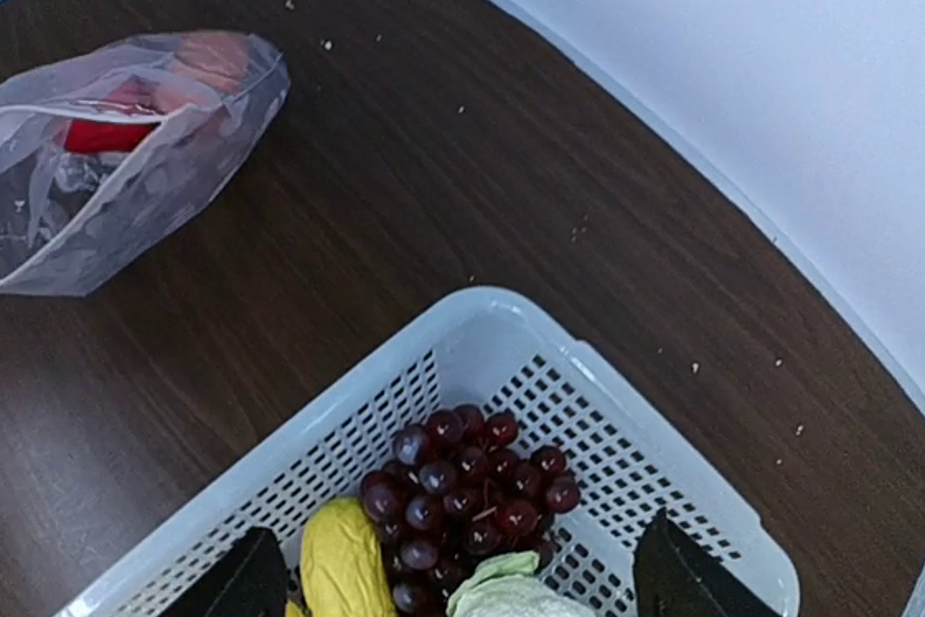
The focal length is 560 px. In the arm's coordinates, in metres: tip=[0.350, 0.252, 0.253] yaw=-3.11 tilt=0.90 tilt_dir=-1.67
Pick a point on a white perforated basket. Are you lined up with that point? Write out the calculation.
White perforated basket: pixel (483, 347)
Where the gripper would land if it went straight down: (402, 535)
Error right in the image: about 0.041 m
Error up in the image: about 0.098 m
Image right, in the arm's axes = (cos(yaw), sin(yaw)) = (cos(-3.11), sin(-3.11)) = (-1.000, -0.032)
Image up, in the arm's axes = (-sin(yaw), cos(yaw)) = (0.032, -1.000)
Move = error right * image right + error up * image up = 0.041 * (-1.000, -0.032) + 0.098 * (0.032, -1.000) = (-0.038, -0.099) m
Goal = tip + move = (0.350, 0.252) + (-0.038, -0.099) = (0.312, 0.153) m
Distance to move = sqrt((-0.038)^2 + (-0.099)^2) = 0.106 m
Lined up (within 0.02 m)? 0.106 >= 0.02, so no
